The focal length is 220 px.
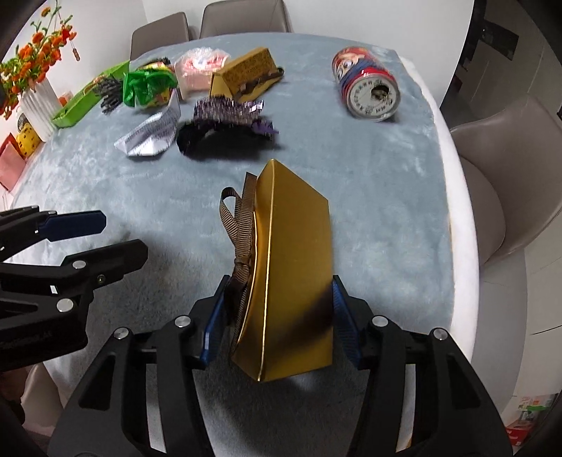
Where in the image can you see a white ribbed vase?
(40, 105)

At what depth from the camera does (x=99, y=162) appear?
197 mm

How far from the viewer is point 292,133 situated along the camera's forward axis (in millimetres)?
187

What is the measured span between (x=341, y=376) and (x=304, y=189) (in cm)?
10.9

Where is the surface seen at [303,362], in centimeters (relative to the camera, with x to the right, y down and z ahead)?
(1.0, 6.0, 8.1)

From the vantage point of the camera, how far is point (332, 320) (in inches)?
4.00

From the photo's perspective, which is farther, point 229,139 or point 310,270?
point 229,139

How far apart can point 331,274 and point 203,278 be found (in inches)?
3.10

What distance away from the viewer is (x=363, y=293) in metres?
0.121

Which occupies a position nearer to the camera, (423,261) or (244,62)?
(423,261)

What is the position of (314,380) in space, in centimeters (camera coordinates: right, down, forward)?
(1.9, 8.7, 9.9)

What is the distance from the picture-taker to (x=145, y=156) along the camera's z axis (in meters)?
0.189

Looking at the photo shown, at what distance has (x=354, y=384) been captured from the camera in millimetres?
96

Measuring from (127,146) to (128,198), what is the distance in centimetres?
5.7

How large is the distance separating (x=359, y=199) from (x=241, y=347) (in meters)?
0.126

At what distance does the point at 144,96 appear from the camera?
0.203m

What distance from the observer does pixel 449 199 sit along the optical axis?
15.7 cm

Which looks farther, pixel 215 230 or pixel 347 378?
pixel 215 230
